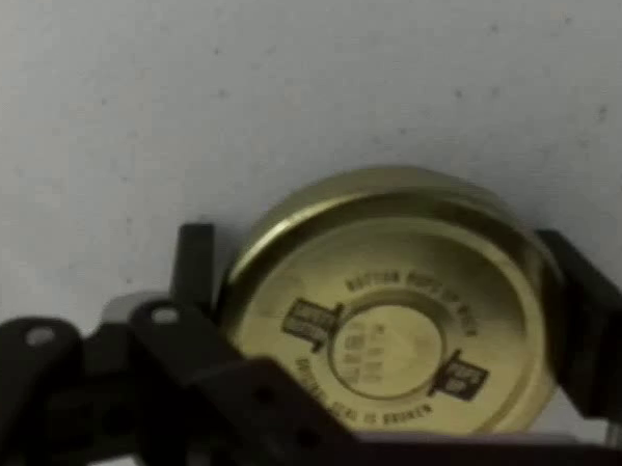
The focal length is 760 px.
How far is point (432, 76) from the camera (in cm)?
15.8
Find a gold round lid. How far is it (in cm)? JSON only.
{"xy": [389, 322], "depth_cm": 13.6}
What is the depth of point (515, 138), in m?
0.161
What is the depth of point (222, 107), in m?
0.161
